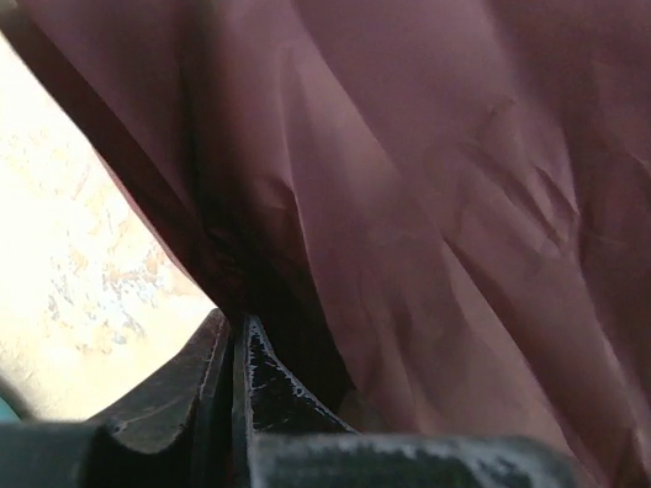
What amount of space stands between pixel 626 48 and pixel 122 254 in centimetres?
14.4

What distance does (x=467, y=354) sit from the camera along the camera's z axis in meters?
0.138

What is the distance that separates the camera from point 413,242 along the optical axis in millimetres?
133

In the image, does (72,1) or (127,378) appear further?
(127,378)

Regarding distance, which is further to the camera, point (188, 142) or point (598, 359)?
point (188, 142)

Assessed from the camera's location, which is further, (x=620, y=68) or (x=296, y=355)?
(x=296, y=355)

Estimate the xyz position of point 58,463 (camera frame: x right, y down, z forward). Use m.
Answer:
(-0.016, 0.013, 0.030)

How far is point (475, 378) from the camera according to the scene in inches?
5.50

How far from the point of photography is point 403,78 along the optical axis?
0.388 ft

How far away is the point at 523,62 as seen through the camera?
108 millimetres

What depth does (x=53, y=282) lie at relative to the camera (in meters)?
0.190

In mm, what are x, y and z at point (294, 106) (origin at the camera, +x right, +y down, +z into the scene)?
(-8, -34, 131)

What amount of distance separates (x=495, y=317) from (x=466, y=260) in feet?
0.050

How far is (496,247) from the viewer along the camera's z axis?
4.93 inches

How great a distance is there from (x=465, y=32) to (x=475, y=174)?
3.0 centimetres

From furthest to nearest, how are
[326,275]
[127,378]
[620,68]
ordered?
1. [127,378]
2. [326,275]
3. [620,68]

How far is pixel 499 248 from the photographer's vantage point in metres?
0.125

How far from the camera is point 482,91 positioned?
0.371 feet

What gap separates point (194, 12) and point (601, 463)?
147 millimetres

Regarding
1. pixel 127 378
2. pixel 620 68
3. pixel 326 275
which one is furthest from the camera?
pixel 127 378

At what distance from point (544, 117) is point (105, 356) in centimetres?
16.4

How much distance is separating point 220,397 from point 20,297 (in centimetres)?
15.6

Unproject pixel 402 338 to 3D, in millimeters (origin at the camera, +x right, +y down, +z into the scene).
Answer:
(20, 25, 144)
